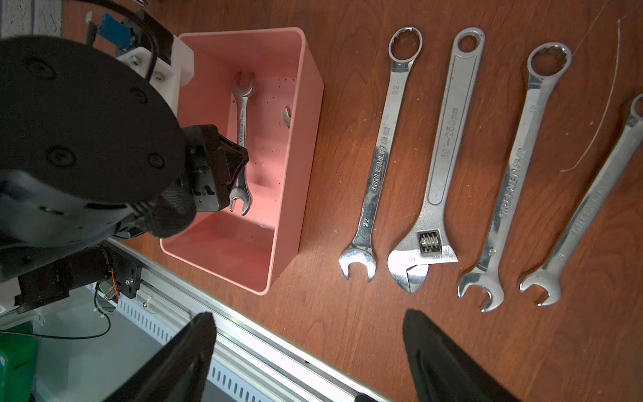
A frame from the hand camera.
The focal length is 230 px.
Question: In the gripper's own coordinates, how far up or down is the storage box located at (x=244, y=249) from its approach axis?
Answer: 0.102 m down

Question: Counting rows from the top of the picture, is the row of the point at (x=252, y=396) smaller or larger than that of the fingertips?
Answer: larger

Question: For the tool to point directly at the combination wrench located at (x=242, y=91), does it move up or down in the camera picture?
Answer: up

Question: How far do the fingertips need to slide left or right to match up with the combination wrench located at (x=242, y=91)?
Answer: 0.099 m left

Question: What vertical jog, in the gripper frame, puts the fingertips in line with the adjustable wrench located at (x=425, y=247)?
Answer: 0.058 m down

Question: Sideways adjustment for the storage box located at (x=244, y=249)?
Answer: 0.096 m left

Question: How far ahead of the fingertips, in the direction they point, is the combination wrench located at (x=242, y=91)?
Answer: 0.265 m

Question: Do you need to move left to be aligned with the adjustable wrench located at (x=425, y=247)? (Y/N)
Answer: N

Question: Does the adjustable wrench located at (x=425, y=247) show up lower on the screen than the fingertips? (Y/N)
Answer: N

